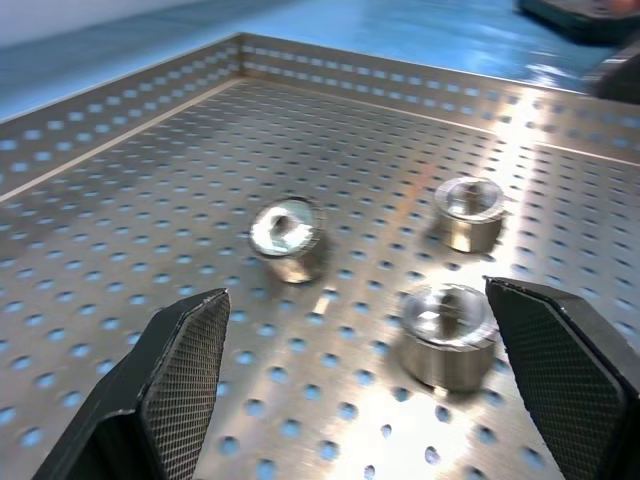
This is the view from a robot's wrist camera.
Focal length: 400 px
Distance of pixel (103, 174) from the lens?
Answer:
32.6 cm.
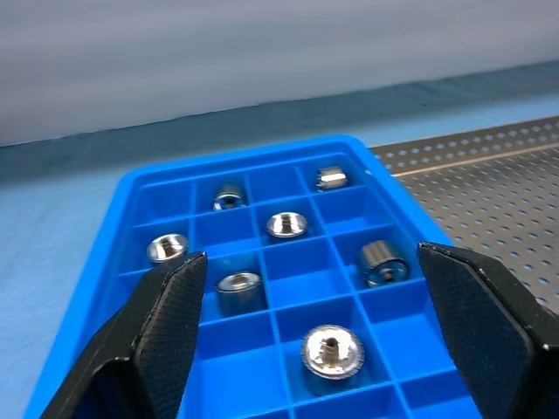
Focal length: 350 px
Distance of pixel (392, 273) from the lens?
Answer:
24.0 cm.
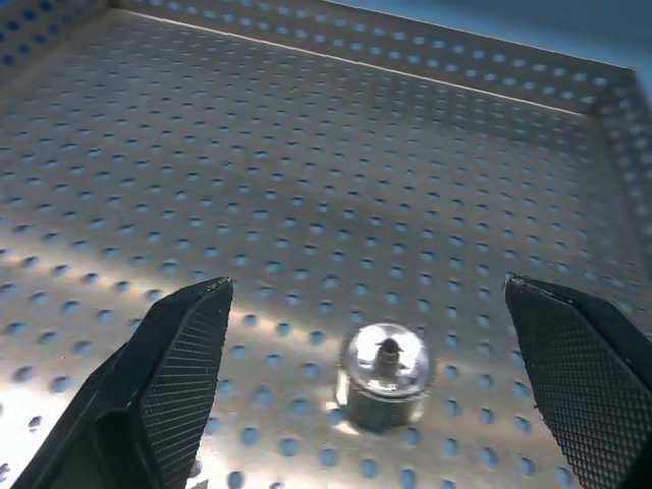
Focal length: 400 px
Distance of pixel (60, 324) from the lens?
Answer:
21.5 cm.
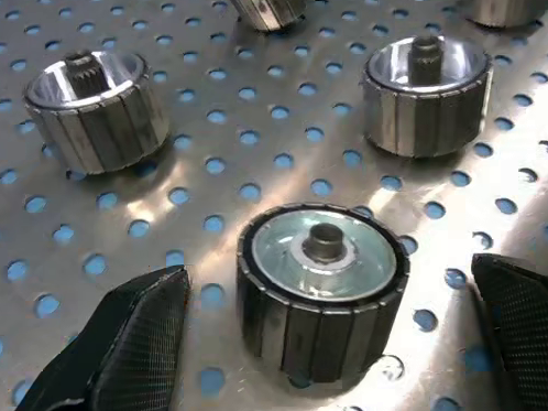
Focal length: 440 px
Distance of pixel (173, 89) from the lens?
Answer:
16.4 cm.
